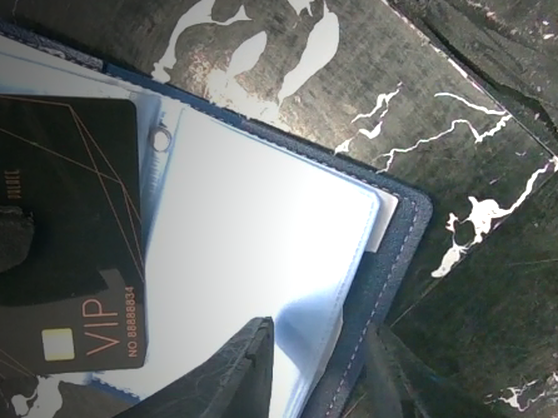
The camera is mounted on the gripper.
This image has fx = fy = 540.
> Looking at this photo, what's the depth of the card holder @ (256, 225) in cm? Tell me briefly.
15.3 cm.
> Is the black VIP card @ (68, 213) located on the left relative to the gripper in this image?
Yes.
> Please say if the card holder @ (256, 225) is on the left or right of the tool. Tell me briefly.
Confirmed: left.
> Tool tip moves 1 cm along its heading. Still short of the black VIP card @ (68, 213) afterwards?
Yes.
